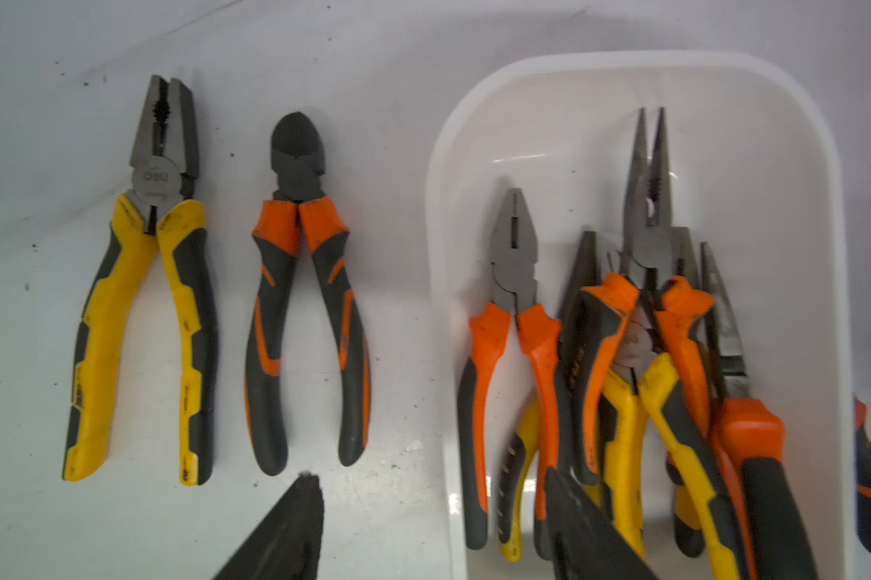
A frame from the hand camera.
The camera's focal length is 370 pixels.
* **the orange-handled cutter at (274, 291) side-to-side offset (centimeters; use signs: + is right):** -6.8
* **the orange-handled cutter at (274, 291) camera depth (centimeters):** 16.6
